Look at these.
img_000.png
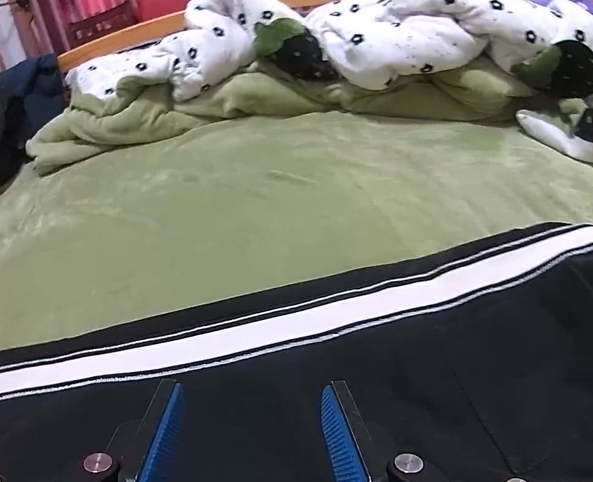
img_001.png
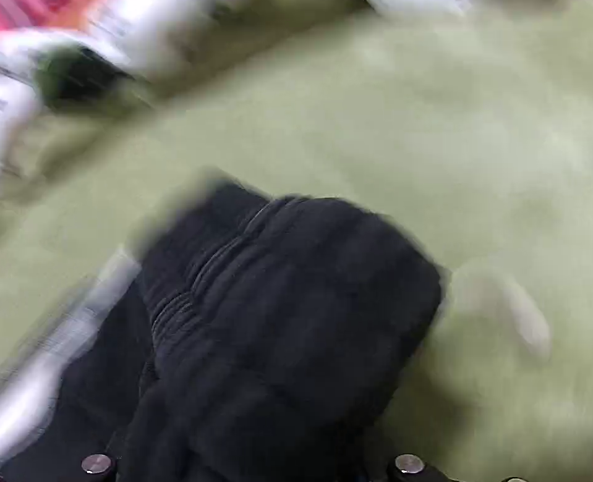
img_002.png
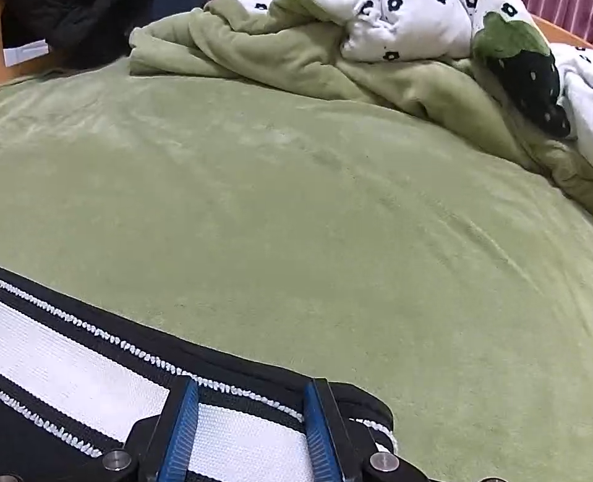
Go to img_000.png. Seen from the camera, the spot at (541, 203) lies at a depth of 0.470 m.
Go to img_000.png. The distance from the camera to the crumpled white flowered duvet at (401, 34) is 0.610 m.
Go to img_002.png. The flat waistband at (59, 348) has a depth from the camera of 0.126 m.
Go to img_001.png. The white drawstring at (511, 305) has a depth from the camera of 0.142 m.
